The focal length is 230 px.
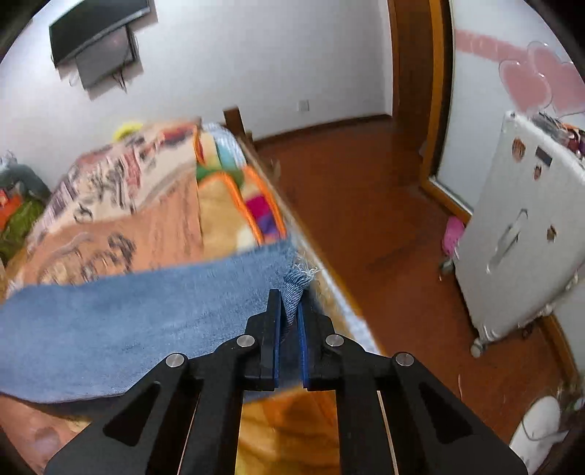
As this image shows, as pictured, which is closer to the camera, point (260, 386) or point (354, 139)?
point (260, 386)

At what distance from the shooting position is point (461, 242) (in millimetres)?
598

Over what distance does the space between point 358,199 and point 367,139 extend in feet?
2.539

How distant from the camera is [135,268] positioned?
0.810 feet

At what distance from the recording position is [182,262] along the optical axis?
24.7 centimetres

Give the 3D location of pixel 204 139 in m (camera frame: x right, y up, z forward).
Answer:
(-0.164, 0.207, 0.400)

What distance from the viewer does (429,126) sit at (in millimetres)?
774

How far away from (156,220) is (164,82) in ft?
4.435

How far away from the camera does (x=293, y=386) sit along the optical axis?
0.150m

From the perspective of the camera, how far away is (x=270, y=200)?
0.304 metres

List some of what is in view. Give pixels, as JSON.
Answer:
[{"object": "frayed leg hem", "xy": [298, 281]}, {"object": "jeans", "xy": [128, 322]}, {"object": "white cabinet", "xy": [523, 238]}]

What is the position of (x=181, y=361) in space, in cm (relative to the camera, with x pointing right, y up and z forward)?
(-3.6, -4.1, 6.5)

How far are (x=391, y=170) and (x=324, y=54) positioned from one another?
102.7 cm

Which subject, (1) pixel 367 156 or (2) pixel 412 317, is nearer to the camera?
(2) pixel 412 317

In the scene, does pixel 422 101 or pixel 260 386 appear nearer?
pixel 260 386

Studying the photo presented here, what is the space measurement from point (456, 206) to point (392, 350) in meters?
0.715

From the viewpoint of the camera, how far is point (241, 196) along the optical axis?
30.1 centimetres

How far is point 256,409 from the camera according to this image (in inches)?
5.42
